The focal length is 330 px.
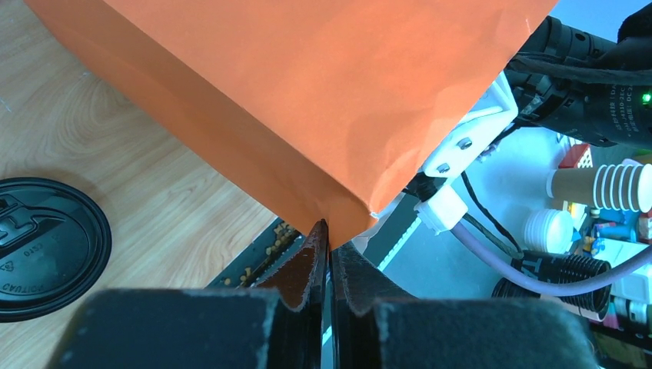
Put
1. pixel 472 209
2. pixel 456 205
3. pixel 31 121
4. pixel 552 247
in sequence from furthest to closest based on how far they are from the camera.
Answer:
pixel 552 247 > pixel 472 209 > pixel 31 121 > pixel 456 205

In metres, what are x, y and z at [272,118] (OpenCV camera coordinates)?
(-0.018, -0.021, 0.102)

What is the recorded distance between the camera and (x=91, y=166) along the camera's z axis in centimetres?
25.7

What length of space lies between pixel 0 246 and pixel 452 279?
21.37 inches

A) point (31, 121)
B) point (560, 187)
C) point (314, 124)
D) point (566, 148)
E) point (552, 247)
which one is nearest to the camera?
point (314, 124)

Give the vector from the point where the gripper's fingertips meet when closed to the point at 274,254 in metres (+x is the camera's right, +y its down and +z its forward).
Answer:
(-0.062, 0.057, 0.218)

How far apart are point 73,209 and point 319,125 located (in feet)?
0.756

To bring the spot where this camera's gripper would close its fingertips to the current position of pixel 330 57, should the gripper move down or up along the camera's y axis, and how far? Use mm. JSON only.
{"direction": "up", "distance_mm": 59}

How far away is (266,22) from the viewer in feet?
0.345

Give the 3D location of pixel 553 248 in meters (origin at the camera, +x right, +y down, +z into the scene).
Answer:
(0.433, 0.118, 0.641)

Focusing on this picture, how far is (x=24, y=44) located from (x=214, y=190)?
0.168 meters

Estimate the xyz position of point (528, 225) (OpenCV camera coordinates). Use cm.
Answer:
(39.3, 7.5, 65.9)

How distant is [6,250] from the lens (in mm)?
216

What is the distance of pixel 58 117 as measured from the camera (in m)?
0.243

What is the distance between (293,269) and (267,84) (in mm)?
56

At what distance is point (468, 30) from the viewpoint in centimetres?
10.7

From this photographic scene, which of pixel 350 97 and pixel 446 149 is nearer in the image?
pixel 350 97

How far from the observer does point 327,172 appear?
0.323 feet

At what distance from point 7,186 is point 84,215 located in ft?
0.150

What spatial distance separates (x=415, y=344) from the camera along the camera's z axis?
0.099 feet

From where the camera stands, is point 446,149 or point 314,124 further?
point 446,149

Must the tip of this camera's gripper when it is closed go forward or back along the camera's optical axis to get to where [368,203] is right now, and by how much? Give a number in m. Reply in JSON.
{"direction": "back", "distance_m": 0.052}

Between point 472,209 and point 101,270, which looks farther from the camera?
point 472,209

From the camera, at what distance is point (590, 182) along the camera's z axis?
653 millimetres

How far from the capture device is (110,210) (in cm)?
26.7

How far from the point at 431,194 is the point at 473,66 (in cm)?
7.4

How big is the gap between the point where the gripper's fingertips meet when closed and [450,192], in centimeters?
6.6
